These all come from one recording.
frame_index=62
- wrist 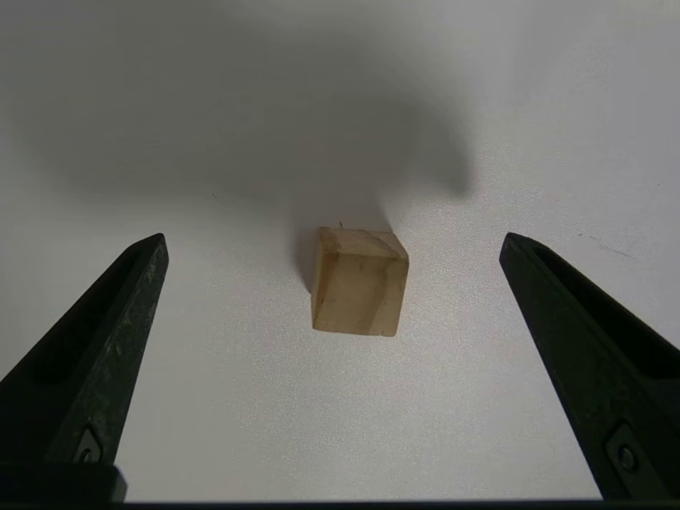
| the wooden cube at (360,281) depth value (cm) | 13.1 |
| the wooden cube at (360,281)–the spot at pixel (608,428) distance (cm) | 6.6 |
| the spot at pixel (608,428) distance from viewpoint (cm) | 8.5 |
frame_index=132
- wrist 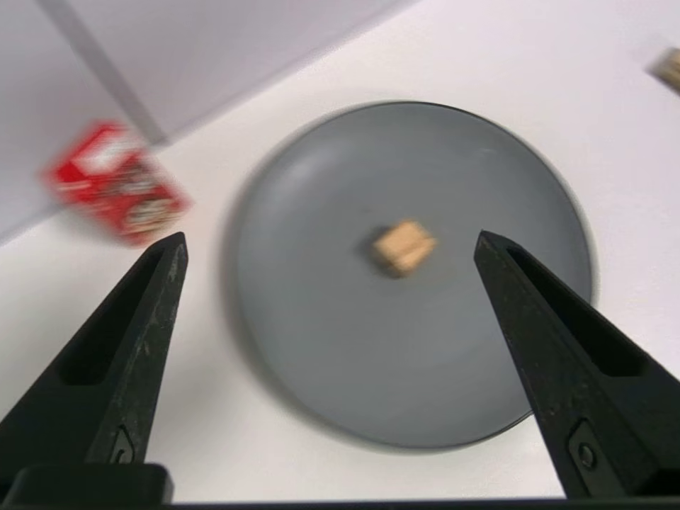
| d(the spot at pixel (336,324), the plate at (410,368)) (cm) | 5.4 |
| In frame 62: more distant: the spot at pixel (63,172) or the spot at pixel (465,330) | spot at pixel (465,330) |
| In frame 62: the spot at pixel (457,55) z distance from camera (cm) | 13.6 |
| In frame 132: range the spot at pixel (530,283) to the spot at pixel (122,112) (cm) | 31.2 |
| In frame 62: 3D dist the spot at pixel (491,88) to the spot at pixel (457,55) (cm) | 1.4 |
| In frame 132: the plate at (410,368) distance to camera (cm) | 29.7 |
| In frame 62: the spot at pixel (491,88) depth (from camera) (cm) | 14.1 |
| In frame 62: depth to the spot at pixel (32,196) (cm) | 13.8 |
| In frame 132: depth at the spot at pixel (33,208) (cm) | 33.3 |
